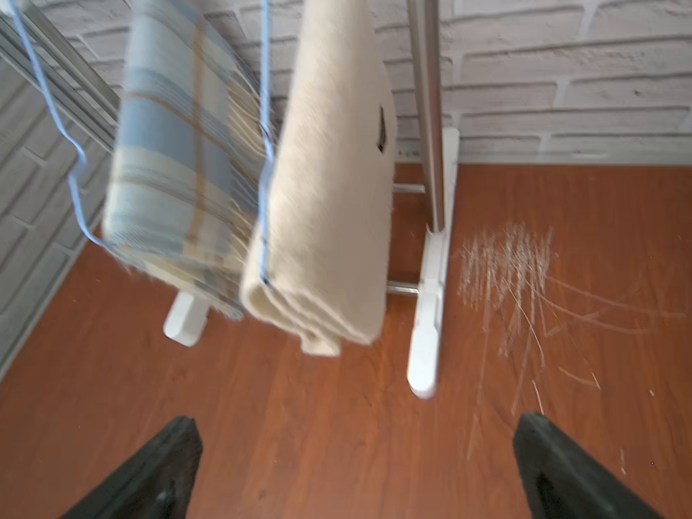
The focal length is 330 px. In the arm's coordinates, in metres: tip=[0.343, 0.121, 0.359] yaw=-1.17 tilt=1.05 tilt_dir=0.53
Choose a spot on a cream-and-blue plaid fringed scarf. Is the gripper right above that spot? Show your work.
Cream-and-blue plaid fringed scarf: pixel (180, 211)
Where the gripper would land: (430, 466)
Gap right in the image ≈ -0.215 m
Gap up in the image ≈ 0.201 m
Image right, in the arm's axes = (cos(yaw), sin(yaw)) = (cos(-1.17), sin(-1.17)) = (0.390, -0.921)
Image up, in the arm's axes = (-sin(yaw), cos(yaw)) = (0.921, 0.390)
Move = gap right × image right + gap up × image up = -0.215 × (0.390, -0.921) + 0.201 × (0.921, 0.390) = (0.101, 0.276) m
Goal = tip + move = (0.343, 0.121) + (0.101, 0.276) = (0.444, 0.397) m
Distance to move = √(0.101² + 0.276²) = 0.294 m
Lined up (within 0.02 m)? 0.294 ≥ 0.02, so no
